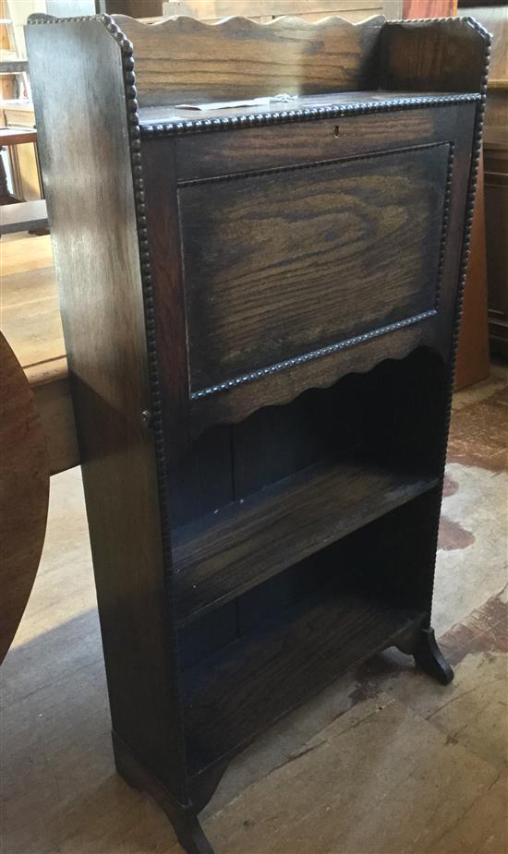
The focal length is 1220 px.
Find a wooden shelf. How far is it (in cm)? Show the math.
Pixel: (282, 530)
Edge pixels: (175, 582), (433, 478)
Span in pixels = sqrt((433 - 175)^2 + (582 - 478)^2) = 278 px
Actual span: about 45.3 cm
Depth = focal length * actual span / span in pixels = 1220 * 45.3 / 278 = 198.8 cm
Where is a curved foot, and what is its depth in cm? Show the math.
Pixel: (431, 657)
Edge pixels: (418, 632), (446, 684)
Span in pixels = sqrt((446 - 418)^2 + (684 - 632)^2) = 59 px
Actual span: about 10.7 cm
Depth = focal length * actual span / span in pixels = 1220 * 10.7 / 59 = 221.3 cm
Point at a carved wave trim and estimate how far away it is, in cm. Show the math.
Pixel: (244, 23)
Edge pixels: (116, 23), (385, 20)
Span in pixels = sqrt((385 - 116)^2 + (23 - 20)^2) = 269 px
Actual span: about 36.5 cm
Depth = focal length * actual span / span in pixels = 1220 * 36.5 / 269 = 165.5 cm
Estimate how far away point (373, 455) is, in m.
2.19
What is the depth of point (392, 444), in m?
2.16
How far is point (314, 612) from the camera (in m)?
2.24
